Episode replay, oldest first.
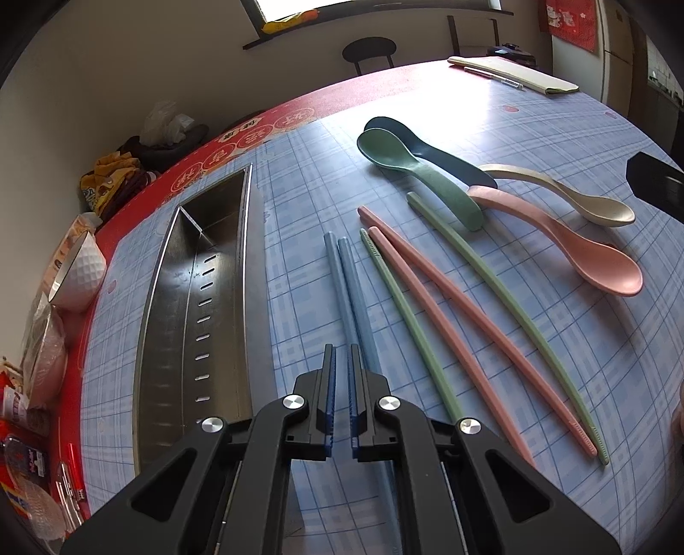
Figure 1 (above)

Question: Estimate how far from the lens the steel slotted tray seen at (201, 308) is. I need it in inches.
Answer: 7.5 inches

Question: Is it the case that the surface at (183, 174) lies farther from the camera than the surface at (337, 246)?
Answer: yes

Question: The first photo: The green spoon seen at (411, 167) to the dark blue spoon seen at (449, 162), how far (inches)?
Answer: 1.2 inches

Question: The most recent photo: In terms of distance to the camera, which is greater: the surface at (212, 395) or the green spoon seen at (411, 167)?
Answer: the green spoon seen at (411, 167)

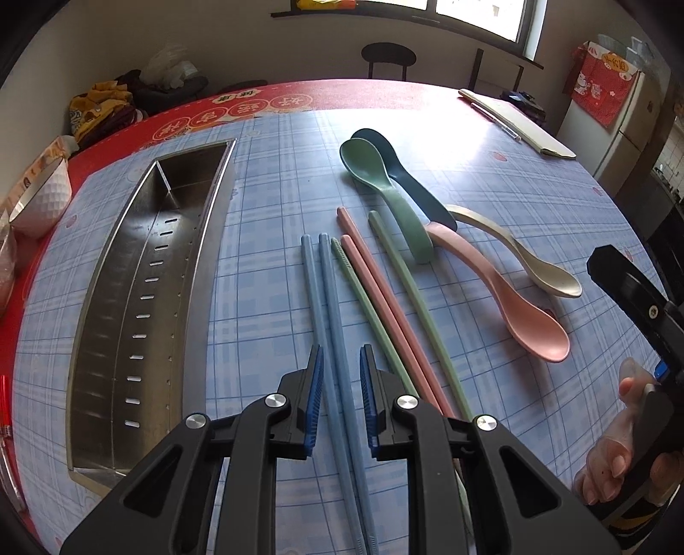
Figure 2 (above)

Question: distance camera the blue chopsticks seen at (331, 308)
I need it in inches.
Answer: 6.4 inches

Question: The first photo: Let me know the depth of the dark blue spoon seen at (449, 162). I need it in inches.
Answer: 6.8 inches

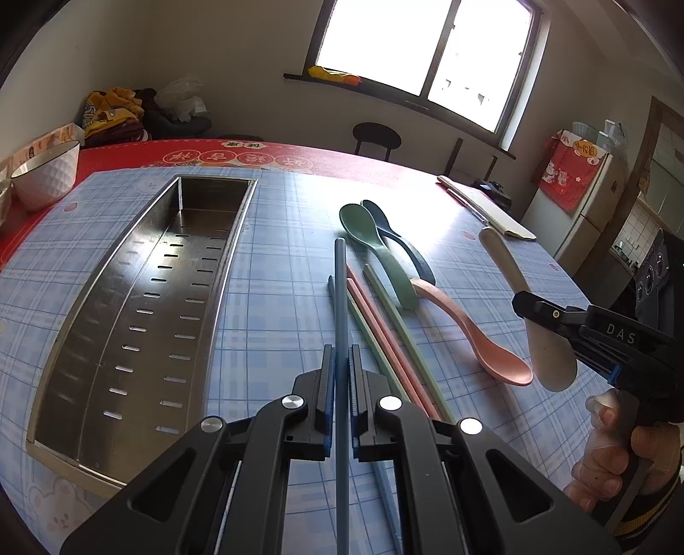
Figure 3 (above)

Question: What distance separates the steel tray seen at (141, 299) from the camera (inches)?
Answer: 6.0 inches

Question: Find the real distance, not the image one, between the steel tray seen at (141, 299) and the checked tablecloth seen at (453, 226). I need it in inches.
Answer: 16.8 inches

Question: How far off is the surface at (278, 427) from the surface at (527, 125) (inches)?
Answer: 81.4 inches

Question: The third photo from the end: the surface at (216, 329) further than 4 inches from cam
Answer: yes

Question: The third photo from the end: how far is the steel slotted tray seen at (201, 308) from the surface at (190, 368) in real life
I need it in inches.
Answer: 2.0 inches

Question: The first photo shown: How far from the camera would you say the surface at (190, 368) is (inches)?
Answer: 6.4 inches

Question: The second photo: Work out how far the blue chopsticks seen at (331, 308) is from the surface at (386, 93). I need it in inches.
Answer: 17.4 inches

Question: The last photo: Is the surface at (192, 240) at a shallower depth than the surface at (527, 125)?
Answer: yes

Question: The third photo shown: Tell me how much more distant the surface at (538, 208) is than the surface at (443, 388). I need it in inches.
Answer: 49.9 inches

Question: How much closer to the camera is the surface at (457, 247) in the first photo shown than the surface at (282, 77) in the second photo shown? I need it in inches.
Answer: 29.3 inches

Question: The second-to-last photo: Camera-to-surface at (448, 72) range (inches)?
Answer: 37.2 inches

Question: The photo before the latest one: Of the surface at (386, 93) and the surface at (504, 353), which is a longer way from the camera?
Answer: the surface at (386, 93)

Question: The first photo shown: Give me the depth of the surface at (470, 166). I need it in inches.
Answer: 6.4 inches

